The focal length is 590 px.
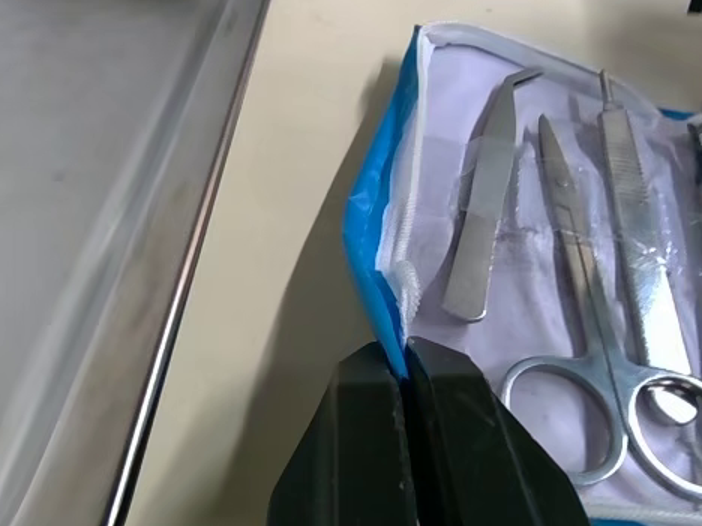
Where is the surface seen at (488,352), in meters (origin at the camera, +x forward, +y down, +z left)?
(0.113, 0.017, -0.027)

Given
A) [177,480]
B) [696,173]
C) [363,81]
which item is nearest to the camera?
[177,480]

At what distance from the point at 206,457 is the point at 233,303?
37 millimetres

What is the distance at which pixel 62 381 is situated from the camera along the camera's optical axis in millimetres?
111

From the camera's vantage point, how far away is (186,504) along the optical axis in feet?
0.314

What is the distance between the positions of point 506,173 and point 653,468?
0.252 feet

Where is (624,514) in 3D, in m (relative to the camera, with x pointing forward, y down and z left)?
(0.097, 0.042, -0.046)

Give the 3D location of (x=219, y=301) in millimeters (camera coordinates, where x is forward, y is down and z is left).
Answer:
(129, 9, 29)

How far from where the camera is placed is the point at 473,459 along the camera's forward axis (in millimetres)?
65

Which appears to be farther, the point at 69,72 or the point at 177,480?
the point at 69,72

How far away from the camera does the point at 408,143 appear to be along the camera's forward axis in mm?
149

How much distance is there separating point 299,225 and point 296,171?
2.5 centimetres

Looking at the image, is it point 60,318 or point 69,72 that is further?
point 69,72

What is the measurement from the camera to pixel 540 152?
15.8 cm

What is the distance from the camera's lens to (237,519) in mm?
95

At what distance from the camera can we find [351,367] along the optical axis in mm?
84

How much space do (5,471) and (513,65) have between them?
0.564ft

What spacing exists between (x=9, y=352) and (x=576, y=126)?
153 mm

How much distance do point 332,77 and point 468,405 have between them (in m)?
0.163

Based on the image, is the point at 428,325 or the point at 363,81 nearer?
the point at 428,325

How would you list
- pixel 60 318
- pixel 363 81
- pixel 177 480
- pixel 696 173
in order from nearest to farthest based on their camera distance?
pixel 177 480
pixel 60 318
pixel 696 173
pixel 363 81

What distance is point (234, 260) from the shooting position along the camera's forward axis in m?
0.139

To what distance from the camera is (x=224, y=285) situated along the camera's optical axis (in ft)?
0.437
